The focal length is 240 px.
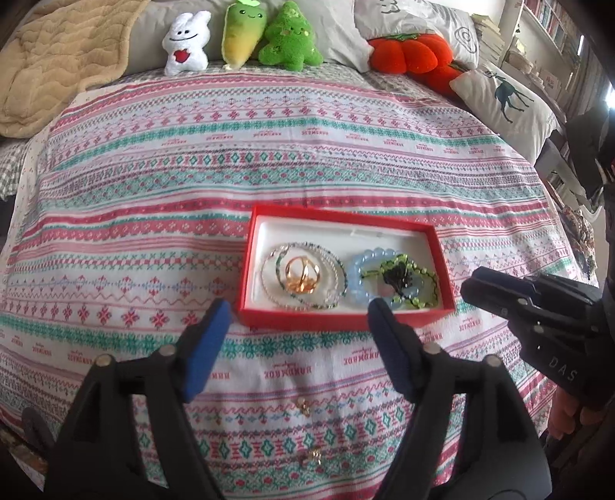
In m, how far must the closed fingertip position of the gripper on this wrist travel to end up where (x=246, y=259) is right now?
0.056

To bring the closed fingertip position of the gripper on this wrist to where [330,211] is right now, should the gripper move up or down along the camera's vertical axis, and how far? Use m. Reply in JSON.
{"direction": "up", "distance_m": 0.062}

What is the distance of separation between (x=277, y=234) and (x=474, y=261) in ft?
0.878

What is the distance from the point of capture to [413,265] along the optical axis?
0.633 feet

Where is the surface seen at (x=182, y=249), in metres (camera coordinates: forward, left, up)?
(0.204, 0.108, -0.007)

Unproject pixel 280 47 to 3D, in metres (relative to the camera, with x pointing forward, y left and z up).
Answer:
(0.415, 0.040, 0.460)

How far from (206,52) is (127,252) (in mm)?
526

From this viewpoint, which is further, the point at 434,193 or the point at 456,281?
the point at 434,193

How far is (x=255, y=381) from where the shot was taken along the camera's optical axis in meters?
0.167

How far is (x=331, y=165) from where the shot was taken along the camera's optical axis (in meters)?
0.280

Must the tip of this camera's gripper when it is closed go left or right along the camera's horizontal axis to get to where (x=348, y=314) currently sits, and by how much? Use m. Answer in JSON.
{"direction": "right", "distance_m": 0.035}

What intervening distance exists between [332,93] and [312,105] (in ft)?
0.218

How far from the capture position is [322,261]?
7.67 inches

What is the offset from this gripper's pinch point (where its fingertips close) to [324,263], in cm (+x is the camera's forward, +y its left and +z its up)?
(6.4, -2.2, 1.8)

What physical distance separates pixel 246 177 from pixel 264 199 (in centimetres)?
3.7

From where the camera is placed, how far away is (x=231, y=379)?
0.526 ft

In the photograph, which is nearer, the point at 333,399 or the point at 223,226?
the point at 333,399

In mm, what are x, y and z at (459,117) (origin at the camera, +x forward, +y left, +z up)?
(369, -351, 270)

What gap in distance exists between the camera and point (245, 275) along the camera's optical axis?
0.161 metres

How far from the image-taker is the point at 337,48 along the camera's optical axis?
51.2 centimetres

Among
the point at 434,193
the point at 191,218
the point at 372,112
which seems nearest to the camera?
the point at 191,218

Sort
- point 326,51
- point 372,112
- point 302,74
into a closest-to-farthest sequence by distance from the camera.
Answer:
point 372,112 → point 302,74 → point 326,51

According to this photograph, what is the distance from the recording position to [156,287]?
7.08 inches

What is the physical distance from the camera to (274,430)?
143mm

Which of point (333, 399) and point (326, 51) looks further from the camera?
point (326, 51)

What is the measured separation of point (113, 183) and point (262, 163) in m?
0.198

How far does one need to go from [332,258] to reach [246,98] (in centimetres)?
30.5
